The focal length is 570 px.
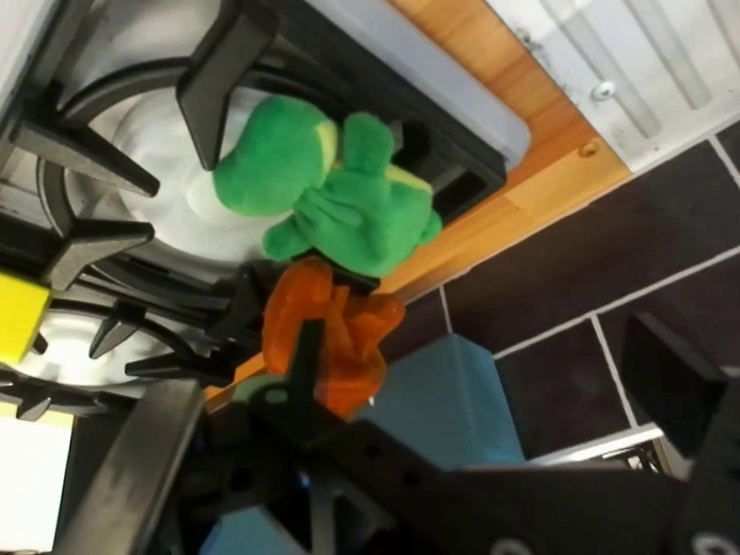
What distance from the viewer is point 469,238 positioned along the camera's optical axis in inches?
10.20

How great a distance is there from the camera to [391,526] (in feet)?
0.26

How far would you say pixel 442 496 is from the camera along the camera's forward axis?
0.08 metres

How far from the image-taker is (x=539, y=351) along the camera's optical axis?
0.778 ft

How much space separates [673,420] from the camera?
0.13 meters

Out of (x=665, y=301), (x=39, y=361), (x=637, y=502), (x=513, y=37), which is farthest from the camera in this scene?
(x=39, y=361)

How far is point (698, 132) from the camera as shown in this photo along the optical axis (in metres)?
0.21

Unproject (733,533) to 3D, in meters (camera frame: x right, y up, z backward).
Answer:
(0.046, -0.032, -0.070)

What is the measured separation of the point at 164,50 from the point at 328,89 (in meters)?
0.04

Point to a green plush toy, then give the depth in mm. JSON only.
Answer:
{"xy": [341, 196], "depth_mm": 153}

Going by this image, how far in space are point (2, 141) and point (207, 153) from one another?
2.33 inches

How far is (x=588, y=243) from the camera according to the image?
9.36 inches

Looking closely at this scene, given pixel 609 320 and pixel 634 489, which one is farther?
pixel 609 320

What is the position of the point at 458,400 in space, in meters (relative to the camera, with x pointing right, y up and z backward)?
(0.036, -0.049, -0.226)

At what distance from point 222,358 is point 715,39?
0.783 feet

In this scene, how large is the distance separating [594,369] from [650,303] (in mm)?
33

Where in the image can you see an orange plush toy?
(354,350)

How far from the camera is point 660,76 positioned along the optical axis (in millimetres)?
190

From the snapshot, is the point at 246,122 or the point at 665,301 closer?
the point at 246,122
